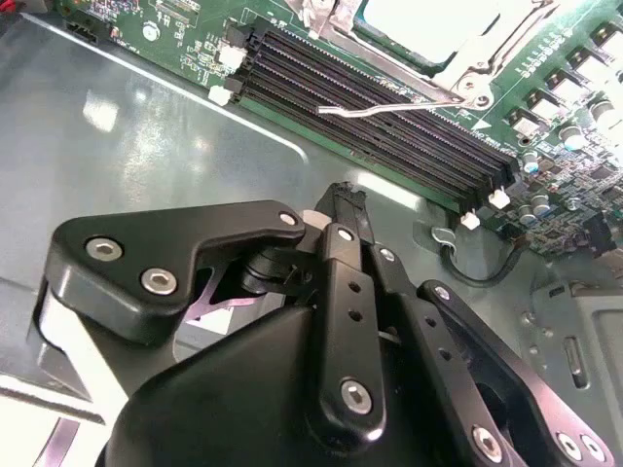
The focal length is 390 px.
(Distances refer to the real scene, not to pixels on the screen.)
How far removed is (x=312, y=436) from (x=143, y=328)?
0.113 feet

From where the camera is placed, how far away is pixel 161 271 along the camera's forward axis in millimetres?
74

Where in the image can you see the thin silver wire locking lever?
(389, 108)

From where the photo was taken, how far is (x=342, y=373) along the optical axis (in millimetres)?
67

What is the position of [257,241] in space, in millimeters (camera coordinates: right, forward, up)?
(-14, 103, -3)

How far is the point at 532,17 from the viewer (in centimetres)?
13.8

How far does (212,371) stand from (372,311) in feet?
0.127

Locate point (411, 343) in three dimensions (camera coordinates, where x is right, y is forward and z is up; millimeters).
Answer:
(23, 86, -25)

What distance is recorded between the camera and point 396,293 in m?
0.103

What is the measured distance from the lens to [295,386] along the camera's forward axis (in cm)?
6.8

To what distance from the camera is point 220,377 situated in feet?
0.208

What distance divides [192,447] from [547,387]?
3.37 inches

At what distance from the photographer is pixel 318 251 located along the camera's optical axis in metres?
0.113

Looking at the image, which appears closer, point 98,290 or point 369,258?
point 98,290

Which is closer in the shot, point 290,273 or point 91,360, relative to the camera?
point 91,360

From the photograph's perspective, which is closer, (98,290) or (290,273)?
(98,290)

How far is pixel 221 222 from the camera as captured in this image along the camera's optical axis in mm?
98

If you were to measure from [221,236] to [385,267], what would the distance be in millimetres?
52
